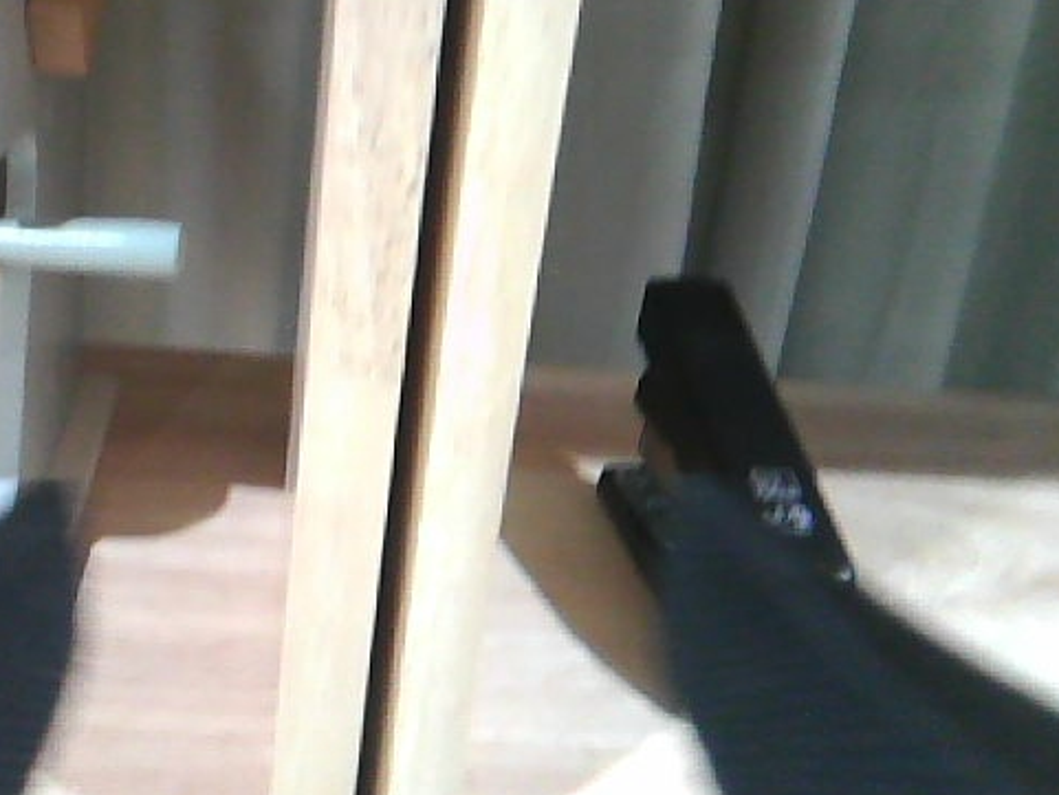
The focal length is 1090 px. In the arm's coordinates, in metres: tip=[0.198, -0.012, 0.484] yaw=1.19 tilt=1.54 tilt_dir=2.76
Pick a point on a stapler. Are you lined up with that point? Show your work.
Stapler: at (721, 428)
Spot straight below the gripper: below the image
Error right in the image ≈ 0.124 m
Error up in the image ≈ 0.201 m
Image right, in the arm's axes = (cos(yaw), sin(yaw)) = (cos(1.19), sin(1.19)) = (0.372, 0.928)
Image up, in the arm's axes = (-sin(yaw), cos(yaw)) = (-0.928, 0.372)
Move = error right × image right + error up × image up = 0.124 × (0.372, 0.928) + 0.201 × (-0.928, 0.372) = (-0.140, 0.190) m
New position = tip + move = (0.198, -0.012) + (-0.140, 0.190) = (0.058, 0.178) m
Distance to move = √((-0.140)² + 0.190²) = 0.236 m
Lined up (within 0.02 m)? 0.236 ≥ 0.02, so no
